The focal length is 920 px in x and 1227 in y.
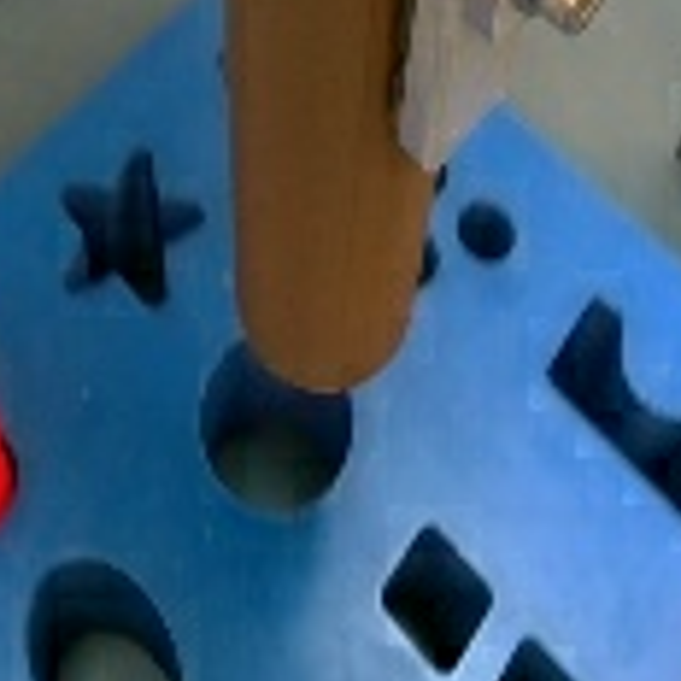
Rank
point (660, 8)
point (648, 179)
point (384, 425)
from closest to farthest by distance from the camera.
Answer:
point (384, 425) < point (648, 179) < point (660, 8)

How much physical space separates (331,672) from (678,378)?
0.12m

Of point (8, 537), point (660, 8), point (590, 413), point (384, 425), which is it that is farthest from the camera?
point (660, 8)

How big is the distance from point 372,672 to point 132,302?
10.3cm

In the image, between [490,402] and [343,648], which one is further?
[490,402]

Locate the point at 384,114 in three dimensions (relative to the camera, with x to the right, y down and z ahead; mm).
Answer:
(7, -25, 137)

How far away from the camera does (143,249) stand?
29.7 centimetres

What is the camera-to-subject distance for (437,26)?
0.12 metres

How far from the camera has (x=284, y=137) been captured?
140mm

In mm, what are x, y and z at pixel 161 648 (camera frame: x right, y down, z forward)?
(-50, 63, 261)

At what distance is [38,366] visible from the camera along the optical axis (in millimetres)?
259

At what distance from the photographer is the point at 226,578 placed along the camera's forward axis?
244 mm

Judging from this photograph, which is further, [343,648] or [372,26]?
[343,648]

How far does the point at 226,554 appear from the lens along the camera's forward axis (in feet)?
0.81

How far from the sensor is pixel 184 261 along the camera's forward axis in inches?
10.94

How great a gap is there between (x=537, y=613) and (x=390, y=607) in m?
0.05

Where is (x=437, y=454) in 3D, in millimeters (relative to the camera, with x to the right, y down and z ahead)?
(27, 23, 265)

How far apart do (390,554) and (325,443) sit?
0.179 ft

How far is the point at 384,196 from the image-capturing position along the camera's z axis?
15.0 centimetres

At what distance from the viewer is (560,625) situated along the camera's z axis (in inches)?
9.87

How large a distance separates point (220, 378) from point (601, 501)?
11.0 cm

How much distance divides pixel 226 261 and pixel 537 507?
104mm

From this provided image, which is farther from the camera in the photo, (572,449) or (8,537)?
(572,449)
